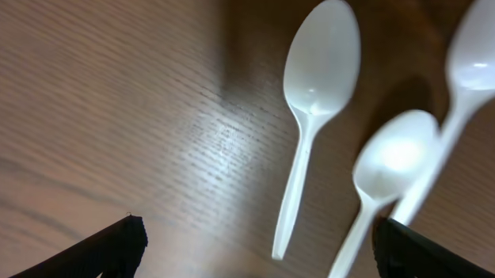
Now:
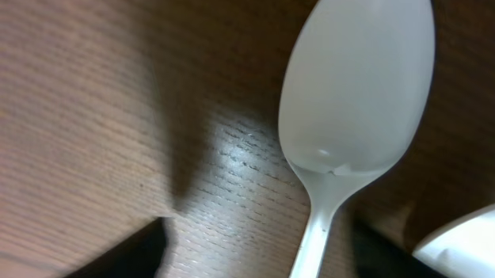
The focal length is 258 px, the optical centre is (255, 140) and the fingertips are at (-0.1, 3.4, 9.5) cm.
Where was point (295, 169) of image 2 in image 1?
[292, 109]
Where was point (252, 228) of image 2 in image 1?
[261, 157]
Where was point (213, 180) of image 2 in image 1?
[240, 120]
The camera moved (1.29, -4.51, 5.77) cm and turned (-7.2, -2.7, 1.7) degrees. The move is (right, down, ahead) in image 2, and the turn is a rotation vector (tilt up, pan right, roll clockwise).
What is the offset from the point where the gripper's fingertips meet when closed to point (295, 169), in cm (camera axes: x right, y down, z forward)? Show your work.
Same point in image 1: (292, 109)
Lens distortion: small
With the camera's turn undone = (292, 109) rotated by (7.2, 2.7, -1.7) degrees = (304, 74)
Parallax in y = 74 - 169 = -95 px
Pixels from centre = 74 - 140 = -66 px
Depth = (focal length · move down - pixels from centre · move ahead) / parallax = (258 · (-4.51) - (-66) · 5.77) / (-95) = (-1163.58 - (-380.82)) / (-95) = -782.76 / (-95) = 8.2 cm
Right of the camera = (x - centre x) · depth / focal length = (295 - 255) · 8.2 / 258 = 1.3 cm
Down from the camera = (y - centre y) · depth / focal length = (169 - 140) · 8.2 / 258 = 0.9 cm
From the fingertips = (right, down, depth) - fingertips = (1.3, 0.9, 8.2) - (-0.1, 3.4, 9.5) = (1.4, -2.5, -1.3) cm
Between the fingers? no
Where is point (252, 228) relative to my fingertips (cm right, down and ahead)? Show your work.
Same point in image 1: (261, 157)
Lens distortion: small
With the camera's turn undone = (261, 157) rotated by (7.2, 2.7, -1.7) degrees = (273, 124)
Parallax in y = 124 - 228 = -104 px
Pixels from centre = 124 - 140 = -16 px
Depth = (focal length · move down - pixels from centre · move ahead) / parallax = (258 · (-4.51) - (-16) · 5.77) / (-104) = (-1163.58 - (-92.32)) / (-104) = -1071.26 / (-104) = 10.3 cm
Right of the camera = (x - centre x) · depth / focal length = (252 - 255) · 10.3 / 258 = -0.1 cm
Down from the camera = (y - centre y) · depth / focal length = (228 - 140) · 10.3 / 258 = 3.5 cm
From the fingertips = (right, down, depth) - fingertips = (-0.1, 3.5, 10.3) - (-0.1, 3.4, 9.5) = (0.0, 0.1, 0.8) cm
Between the fingers? maybe
